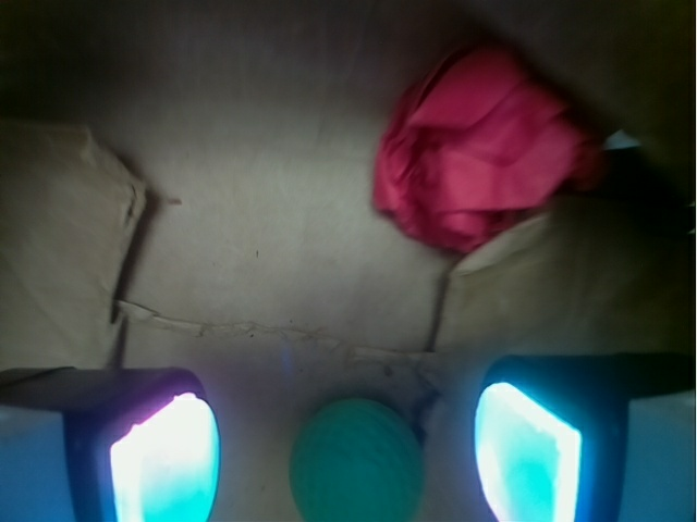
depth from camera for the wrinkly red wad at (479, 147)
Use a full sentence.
From where the picture was taken, the wrinkly red wad at (479, 147) is about 0.073 meters away.
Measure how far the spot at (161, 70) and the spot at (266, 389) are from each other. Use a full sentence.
In the real scene, the spot at (161, 70) and the spot at (266, 389) are separated by 0.103 meters, point to point.
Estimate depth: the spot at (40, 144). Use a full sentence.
The spot at (40, 144) has a depth from the camera of 0.102 meters.
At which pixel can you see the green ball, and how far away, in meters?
(357, 462), 0.091 meters
